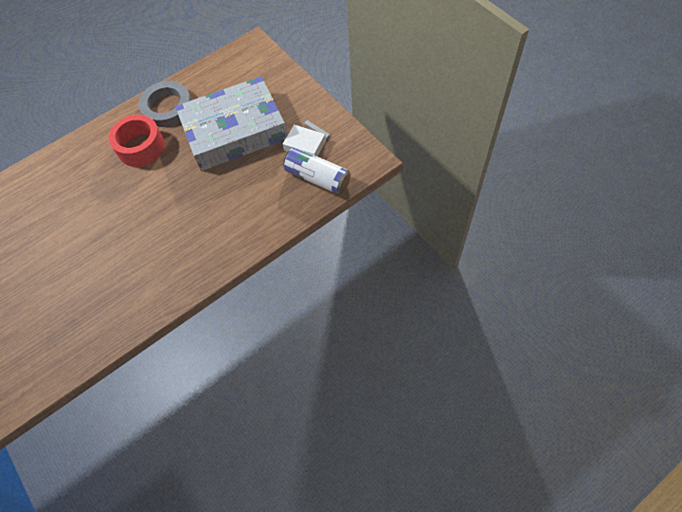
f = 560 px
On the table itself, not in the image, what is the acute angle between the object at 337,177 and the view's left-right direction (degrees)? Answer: 29
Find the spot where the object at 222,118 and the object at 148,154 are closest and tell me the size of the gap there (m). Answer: 0.05
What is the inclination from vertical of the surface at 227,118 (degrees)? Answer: 90
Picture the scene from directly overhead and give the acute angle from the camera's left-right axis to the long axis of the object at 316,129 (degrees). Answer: 40
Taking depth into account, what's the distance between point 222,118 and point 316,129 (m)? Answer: 0.20
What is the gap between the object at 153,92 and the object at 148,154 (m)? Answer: 0.01
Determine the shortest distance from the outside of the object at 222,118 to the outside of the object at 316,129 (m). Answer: 0.05
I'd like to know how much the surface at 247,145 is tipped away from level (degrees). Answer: 90
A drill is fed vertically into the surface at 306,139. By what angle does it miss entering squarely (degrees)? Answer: 0
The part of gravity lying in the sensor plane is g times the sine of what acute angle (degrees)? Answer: 27
